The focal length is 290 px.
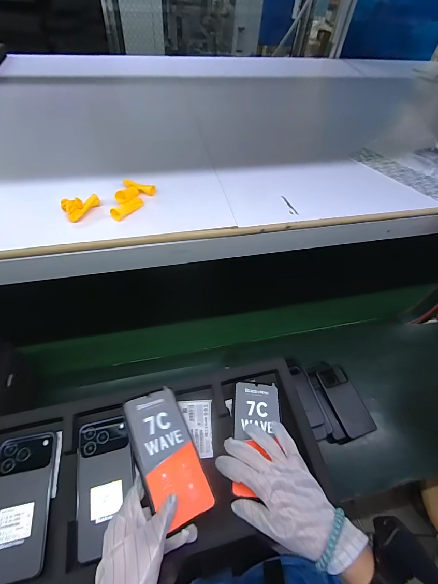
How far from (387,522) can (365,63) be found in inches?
57.18

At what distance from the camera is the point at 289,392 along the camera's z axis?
0.476m

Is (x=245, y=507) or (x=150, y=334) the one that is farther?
(x=150, y=334)

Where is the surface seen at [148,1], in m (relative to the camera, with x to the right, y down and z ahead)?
(-0.363, -1.500, 1.493)

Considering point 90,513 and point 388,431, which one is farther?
point 388,431

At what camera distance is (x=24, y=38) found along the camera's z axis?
1581mm

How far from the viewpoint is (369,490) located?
641 mm

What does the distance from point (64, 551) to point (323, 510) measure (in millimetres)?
318

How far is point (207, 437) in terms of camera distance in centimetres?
45.1

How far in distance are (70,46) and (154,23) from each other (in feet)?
1.649

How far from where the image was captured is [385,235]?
1.821 feet

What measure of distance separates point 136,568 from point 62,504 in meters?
0.181

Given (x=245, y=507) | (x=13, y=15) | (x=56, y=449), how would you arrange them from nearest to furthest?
1. (x=245, y=507)
2. (x=56, y=449)
3. (x=13, y=15)

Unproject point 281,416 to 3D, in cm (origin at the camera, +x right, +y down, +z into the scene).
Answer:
(10.0, 19.8, 45.9)

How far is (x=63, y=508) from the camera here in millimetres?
389

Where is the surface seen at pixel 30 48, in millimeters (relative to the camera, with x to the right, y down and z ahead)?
(-1041, -1344, 1594)

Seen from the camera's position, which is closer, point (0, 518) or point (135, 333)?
point (0, 518)

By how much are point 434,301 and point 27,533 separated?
1.037 metres

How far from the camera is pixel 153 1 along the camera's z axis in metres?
1.506

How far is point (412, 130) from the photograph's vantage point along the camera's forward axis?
0.644m

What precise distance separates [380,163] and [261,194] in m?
0.278

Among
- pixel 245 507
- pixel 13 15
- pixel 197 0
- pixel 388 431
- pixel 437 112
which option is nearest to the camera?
pixel 245 507

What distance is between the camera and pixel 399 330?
3.400 feet
